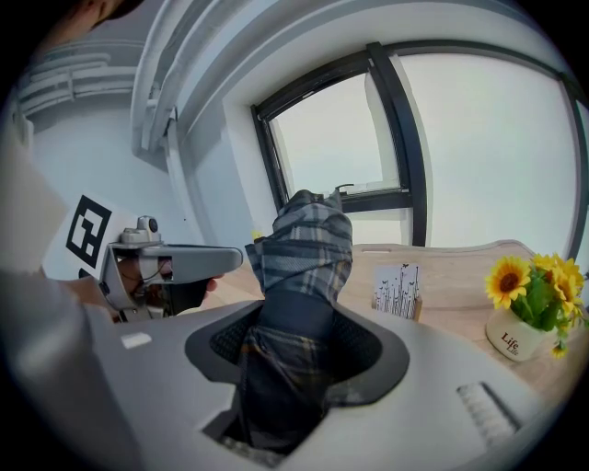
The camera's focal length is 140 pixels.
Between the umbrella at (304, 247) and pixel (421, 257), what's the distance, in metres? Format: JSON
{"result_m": 0.517}
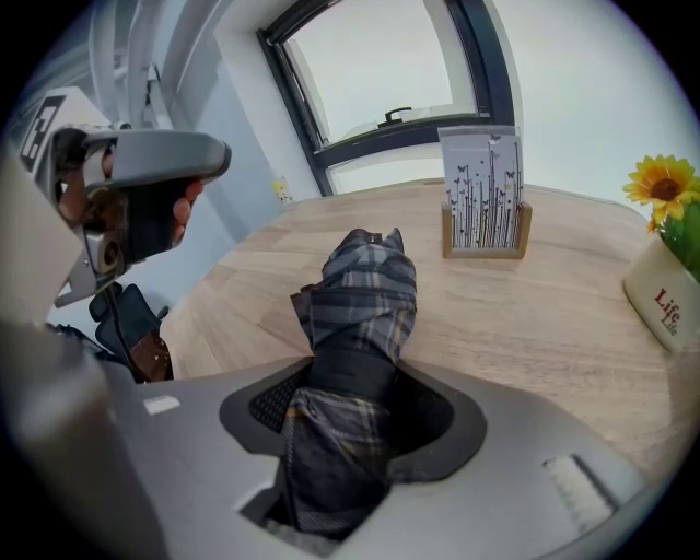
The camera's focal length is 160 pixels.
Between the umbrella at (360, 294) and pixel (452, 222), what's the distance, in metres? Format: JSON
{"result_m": 0.153}
